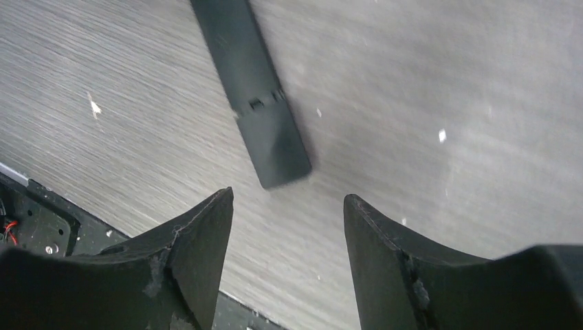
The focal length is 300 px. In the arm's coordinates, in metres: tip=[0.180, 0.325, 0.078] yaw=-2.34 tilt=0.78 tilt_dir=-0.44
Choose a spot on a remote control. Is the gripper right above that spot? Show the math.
Remote control: pixel (251, 89)
Where the gripper would land: (318, 174)
Error right in the image ≈ -0.044 m
Error up in the image ≈ 0.059 m
Image right, in the arm's axes = (cos(yaw), sin(yaw)) = (cos(-2.34), sin(-2.34)) = (-0.696, -0.718)
Image up, in the arm's axes = (-sin(yaw), cos(yaw)) = (0.718, -0.696)
Move = error right * image right + error up * image up = -0.044 * (-0.696, -0.718) + 0.059 * (0.718, -0.696) = (0.073, -0.009) m
Target = tip + move = (0.180, 0.325) + (0.073, -0.009) = (0.253, 0.316) m
Distance to move = sqrt(0.073^2 + (-0.009)^2) = 0.074 m
Lined up (within 0.02 m)? 0.074 >= 0.02, so no
